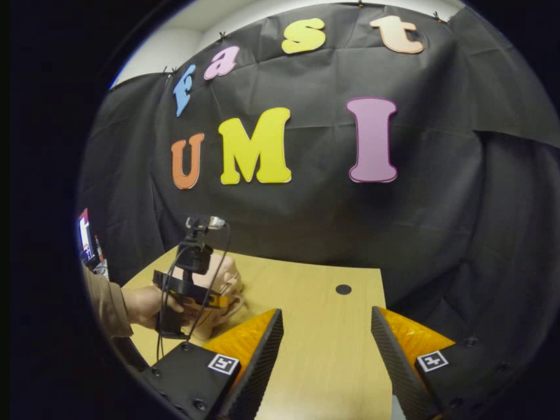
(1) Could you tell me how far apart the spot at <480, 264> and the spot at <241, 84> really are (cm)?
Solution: 131.0 centimeters.
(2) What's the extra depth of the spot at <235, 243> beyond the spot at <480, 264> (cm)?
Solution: 49.8 centimeters.
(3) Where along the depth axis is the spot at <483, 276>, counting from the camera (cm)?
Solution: 44.8 centimeters.
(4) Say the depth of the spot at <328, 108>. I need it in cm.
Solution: 63.0 centimeters.
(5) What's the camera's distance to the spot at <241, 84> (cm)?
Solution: 75.9 centimeters.
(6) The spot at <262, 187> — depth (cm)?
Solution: 80.8 centimeters.
